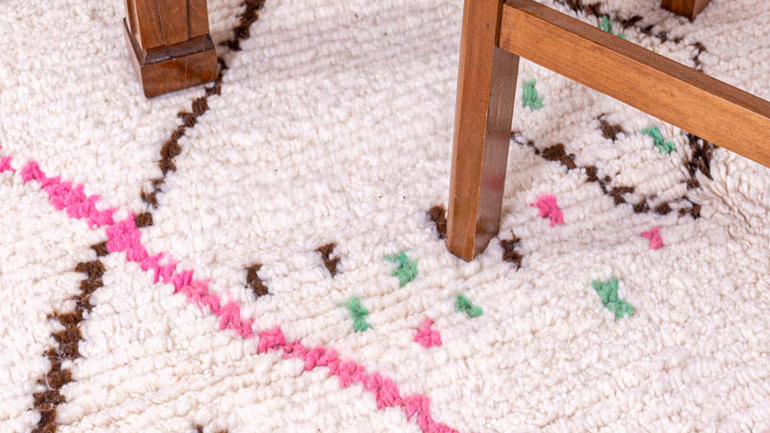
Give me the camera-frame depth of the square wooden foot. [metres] 1.81 metres.
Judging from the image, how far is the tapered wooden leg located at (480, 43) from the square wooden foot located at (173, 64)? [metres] 0.45 metres.
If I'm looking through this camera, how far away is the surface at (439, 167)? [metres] 1.76 metres.
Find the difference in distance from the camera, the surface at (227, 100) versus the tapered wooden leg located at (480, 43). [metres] 0.35 metres.
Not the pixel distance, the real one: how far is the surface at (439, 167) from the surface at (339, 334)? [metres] 0.24 metres.
